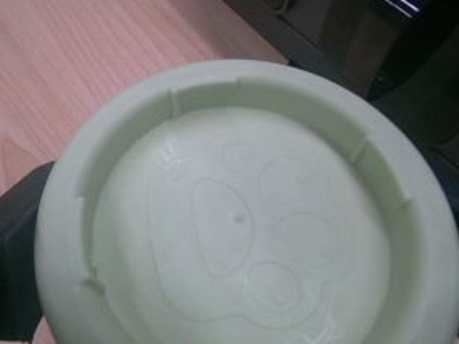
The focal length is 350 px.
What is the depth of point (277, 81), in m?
0.079
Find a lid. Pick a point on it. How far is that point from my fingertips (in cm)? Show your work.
Where the fingertips would meet: at (224, 170), depth: about 11.2 cm
Lid: at (246, 223), depth: about 7.0 cm
Forward = object depth - fingertip depth = 7.0 - 11.2 = -4.2 cm
Right of the fingertips: about 0.1 cm
Down from the fingertips: about 0.8 cm
Total distance = sqrt(forward^2 + right^2 + down^2) = sqrt((-4.2)^2 + 0.1^2 + 0.8^2) = 4.3 cm
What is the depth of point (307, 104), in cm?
7.9
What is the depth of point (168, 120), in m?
0.081
